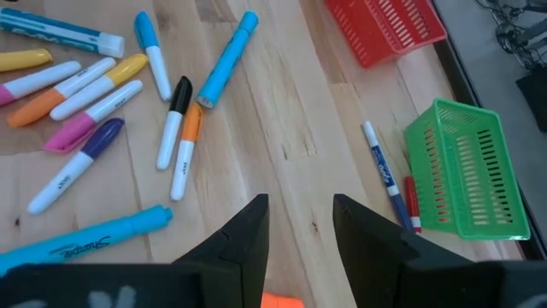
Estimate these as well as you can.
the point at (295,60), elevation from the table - 0.000 meters
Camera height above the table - 0.247 meters
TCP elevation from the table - 0.148 meters
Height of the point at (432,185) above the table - 0.031 meters
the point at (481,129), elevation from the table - 0.039 meters
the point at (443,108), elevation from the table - 0.048 meters
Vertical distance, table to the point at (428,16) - 0.051 meters
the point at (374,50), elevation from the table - 0.033 meters
